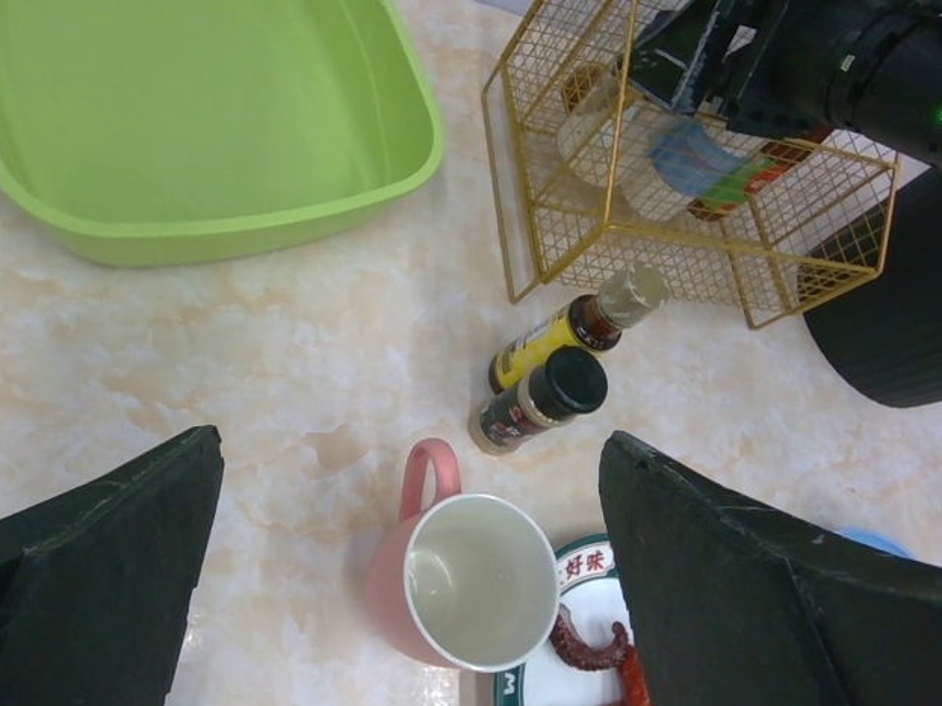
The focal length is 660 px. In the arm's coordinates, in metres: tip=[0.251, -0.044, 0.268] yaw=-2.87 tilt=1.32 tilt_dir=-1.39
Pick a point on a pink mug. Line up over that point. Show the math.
Pink mug: at (461, 578)
Where the gripper would land: (250, 577)
Offset right in the image ≈ 0.118 m
Offset up in the image ≈ 0.002 m
Image right, in the arm's axes = (cos(yaw), sin(yaw)) = (cos(-2.87), sin(-2.87)) = (-0.963, -0.268)
Image up, in the arm's axes = (-sin(yaw), cos(yaw)) = (0.268, -0.963)
Move = offset right · image right + offset up · image up = 0.118 · (-0.963, -0.268) + 0.002 · (0.268, -0.963) = (-0.113, -0.034) m
New position = tip + move = (0.251, -0.044) + (-0.113, -0.034) = (0.138, -0.078) m
Distance to move = √((-0.113)² + (-0.034)²) = 0.118 m
Lined up before the move (within 0.02 m)? 0.118 ≥ 0.02, so no
